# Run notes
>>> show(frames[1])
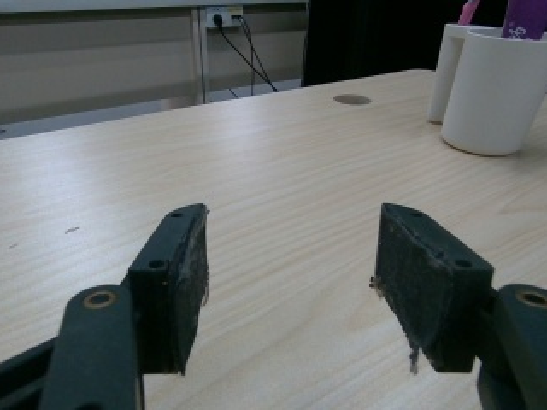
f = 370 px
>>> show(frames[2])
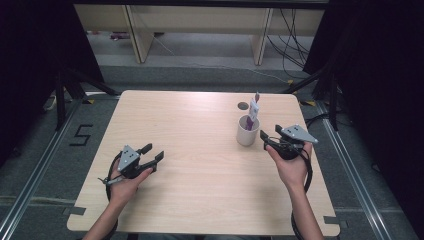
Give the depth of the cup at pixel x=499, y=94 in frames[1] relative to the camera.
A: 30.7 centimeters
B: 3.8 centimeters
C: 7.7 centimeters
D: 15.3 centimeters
A
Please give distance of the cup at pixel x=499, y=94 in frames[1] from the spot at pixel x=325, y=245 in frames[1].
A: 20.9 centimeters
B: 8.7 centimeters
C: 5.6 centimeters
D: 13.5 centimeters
A
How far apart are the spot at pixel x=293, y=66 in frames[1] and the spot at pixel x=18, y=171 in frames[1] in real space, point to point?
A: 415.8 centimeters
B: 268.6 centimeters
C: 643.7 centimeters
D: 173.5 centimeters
D
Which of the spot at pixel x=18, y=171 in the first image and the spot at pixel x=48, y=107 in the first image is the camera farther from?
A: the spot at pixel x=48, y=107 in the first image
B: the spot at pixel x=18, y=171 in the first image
A
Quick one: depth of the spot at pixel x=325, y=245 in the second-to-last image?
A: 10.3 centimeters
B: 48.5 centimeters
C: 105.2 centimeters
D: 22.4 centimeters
D
